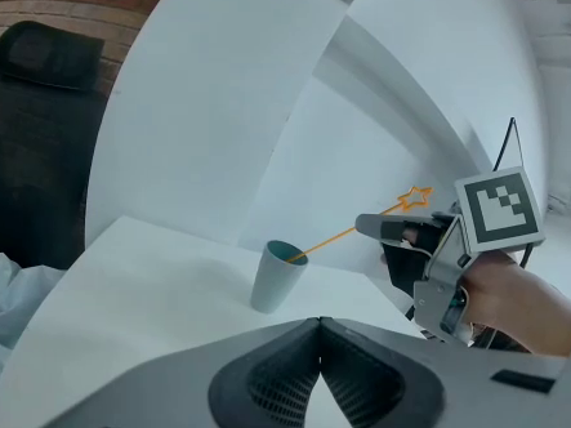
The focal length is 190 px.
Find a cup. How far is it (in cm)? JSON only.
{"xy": [276, 277], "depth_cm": 29.6}
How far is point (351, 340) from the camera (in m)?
0.077
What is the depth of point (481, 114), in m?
0.707
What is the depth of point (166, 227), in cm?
40.5
